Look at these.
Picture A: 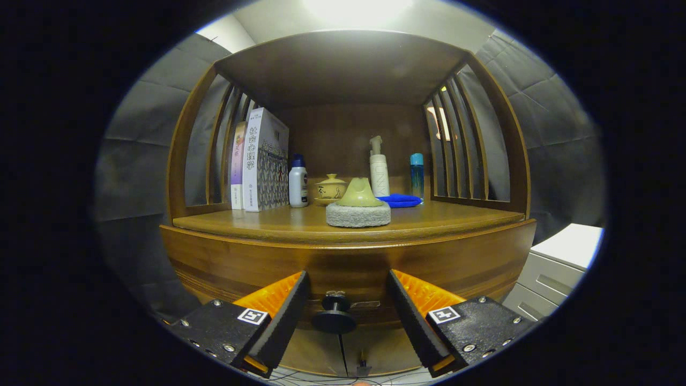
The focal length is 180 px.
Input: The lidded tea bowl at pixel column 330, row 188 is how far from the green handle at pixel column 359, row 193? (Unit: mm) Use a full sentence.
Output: The direct distance between the green handle at pixel column 359, row 193 and the lidded tea bowl at pixel column 330, row 188 works out to 205 millimetres.
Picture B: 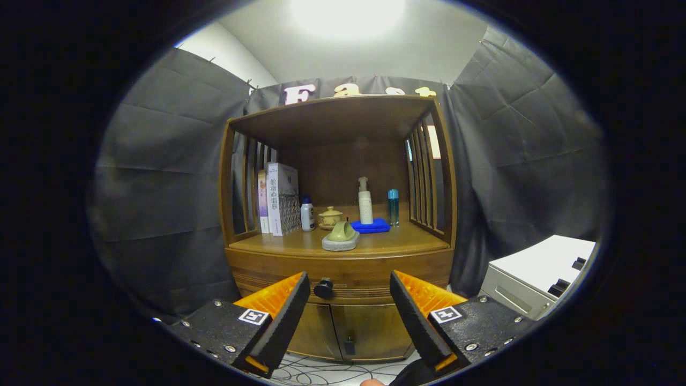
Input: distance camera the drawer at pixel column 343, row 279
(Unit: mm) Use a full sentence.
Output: Measured from the camera, the drawer at pixel column 343, row 279 is 331 millimetres away.
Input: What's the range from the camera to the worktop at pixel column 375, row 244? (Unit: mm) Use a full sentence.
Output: The worktop at pixel column 375, row 244 has a depth from the camera of 392 millimetres.
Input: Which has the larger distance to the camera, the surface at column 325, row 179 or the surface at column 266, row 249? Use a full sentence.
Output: Seen from the camera, of the surface at column 325, row 179 and the surface at column 266, row 249 the further one is the surface at column 325, row 179.
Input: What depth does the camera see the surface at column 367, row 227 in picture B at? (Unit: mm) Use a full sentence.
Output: The camera is separated from the surface at column 367, row 227 in picture B by 530 millimetres.
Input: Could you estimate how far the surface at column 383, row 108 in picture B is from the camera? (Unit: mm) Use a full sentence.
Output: From the lens, the surface at column 383, row 108 in picture B is about 394 millimetres away.
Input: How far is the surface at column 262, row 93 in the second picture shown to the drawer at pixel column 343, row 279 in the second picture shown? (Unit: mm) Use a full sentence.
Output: A straight line from the surface at column 262, row 93 in the second picture shown to the drawer at pixel column 343, row 279 in the second picture shown would be 1762 millimetres long.
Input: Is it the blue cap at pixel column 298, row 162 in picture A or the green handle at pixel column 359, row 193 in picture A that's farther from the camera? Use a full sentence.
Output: Of the blue cap at pixel column 298, row 162 in picture A and the green handle at pixel column 359, row 193 in picture A, the camera is farther from the blue cap.
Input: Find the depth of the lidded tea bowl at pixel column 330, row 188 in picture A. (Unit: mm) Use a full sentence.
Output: In camera coordinates, the lidded tea bowl at pixel column 330, row 188 in picture A has a depth of 393 millimetres.
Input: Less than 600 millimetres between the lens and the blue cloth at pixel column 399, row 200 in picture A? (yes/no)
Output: Yes.
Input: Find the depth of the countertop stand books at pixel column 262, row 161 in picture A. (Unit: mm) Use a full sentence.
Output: Relative to the camera, the countertop stand books at pixel column 262, row 161 in picture A sits at a depth of 328 millimetres.
